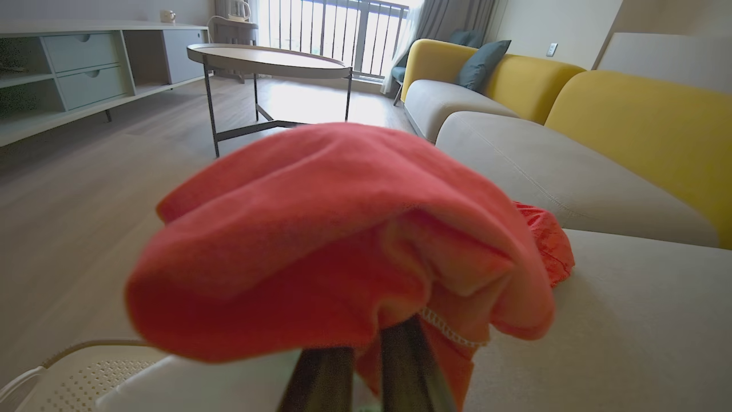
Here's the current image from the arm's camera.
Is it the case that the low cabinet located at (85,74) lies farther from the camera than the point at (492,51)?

no

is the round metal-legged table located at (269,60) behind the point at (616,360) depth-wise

yes

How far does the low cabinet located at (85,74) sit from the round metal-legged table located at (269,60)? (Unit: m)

0.84

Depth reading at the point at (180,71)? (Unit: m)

1.92

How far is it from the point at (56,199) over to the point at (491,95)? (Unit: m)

2.54

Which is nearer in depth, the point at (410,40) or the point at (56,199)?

point at (56,199)

